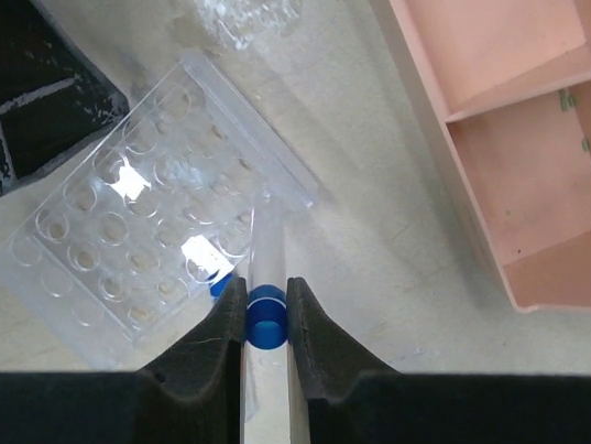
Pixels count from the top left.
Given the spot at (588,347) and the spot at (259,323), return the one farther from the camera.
The spot at (588,347).

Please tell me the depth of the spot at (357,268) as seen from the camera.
23.4cm.

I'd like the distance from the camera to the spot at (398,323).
24.1cm.

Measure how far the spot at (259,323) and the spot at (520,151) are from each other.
15.6cm.

